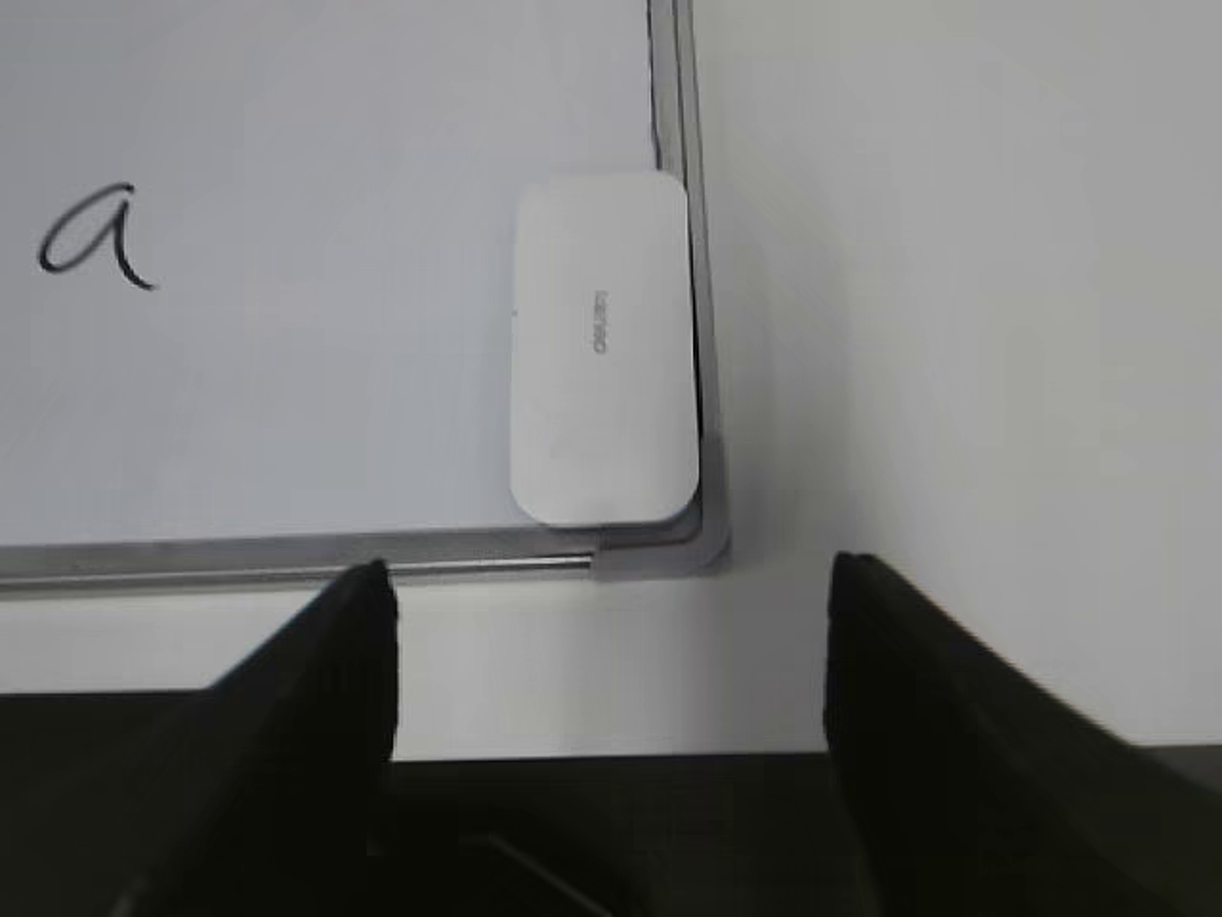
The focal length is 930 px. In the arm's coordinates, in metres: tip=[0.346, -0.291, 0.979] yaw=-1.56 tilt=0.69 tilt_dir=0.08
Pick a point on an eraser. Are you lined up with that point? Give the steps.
Eraser: pixel (602, 344)
Spot straight below the gripper: (631, 656)
Error right in the image ≈ -0.007 m
Error up in the image ≈ 0.103 m
Image right, in the arm's axes = (cos(yaw), sin(yaw)) = (cos(-1.56), sin(-1.56)) = (0.011, -1.000)
Image up, in the arm's axes = (-sin(yaw), cos(yaw)) = (1.000, 0.011)
Move = error right * image right + error up * image up = -0.007 * (0.011, -1.000) + 0.103 * (1.000, 0.011) = (0.103, 0.008) m
Target = tip + move = (0.346, -0.291) + (0.103, 0.008) = (0.449, -0.283) m
Distance to move = sqrt(0.103^2 + 0.008^2) = 0.103 m
Lined up (within 0.02 m)? 0.103 >= 0.02, so no
